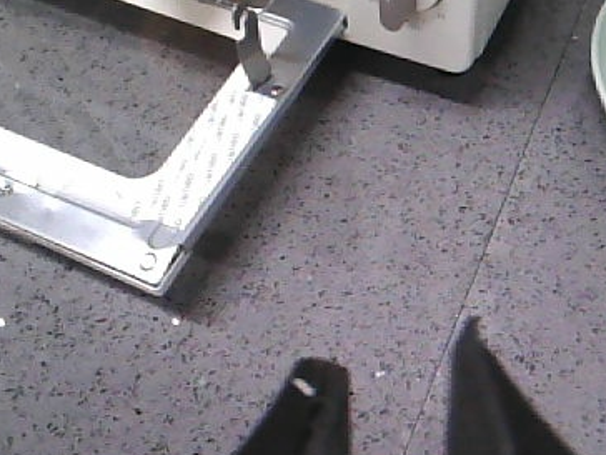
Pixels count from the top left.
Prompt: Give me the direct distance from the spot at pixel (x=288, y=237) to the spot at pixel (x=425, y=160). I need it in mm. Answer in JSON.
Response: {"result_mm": 75}

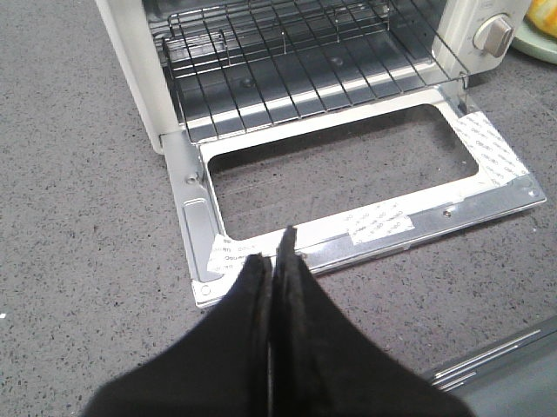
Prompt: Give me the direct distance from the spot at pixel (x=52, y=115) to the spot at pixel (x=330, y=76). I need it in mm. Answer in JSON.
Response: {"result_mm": 296}

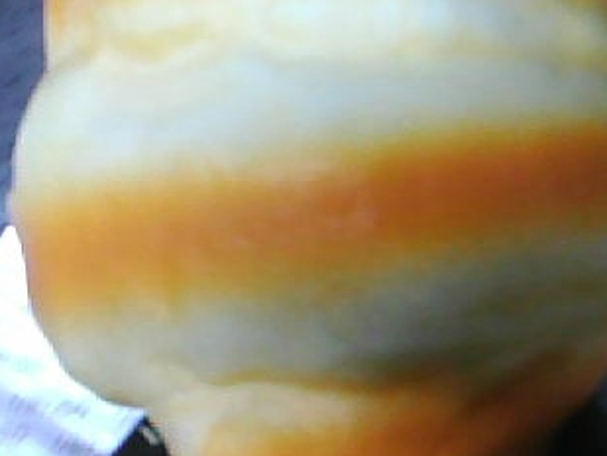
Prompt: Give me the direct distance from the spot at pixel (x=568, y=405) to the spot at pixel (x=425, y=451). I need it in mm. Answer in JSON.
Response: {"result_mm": 22}

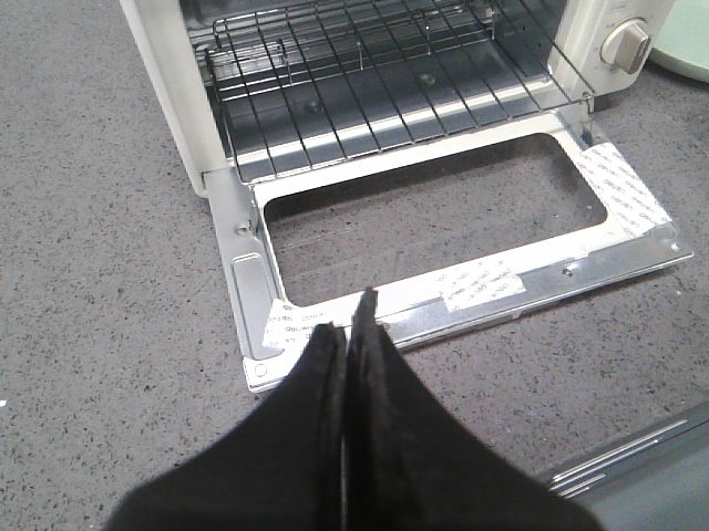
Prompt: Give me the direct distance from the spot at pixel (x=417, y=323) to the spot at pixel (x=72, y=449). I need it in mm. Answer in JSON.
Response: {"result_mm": 210}

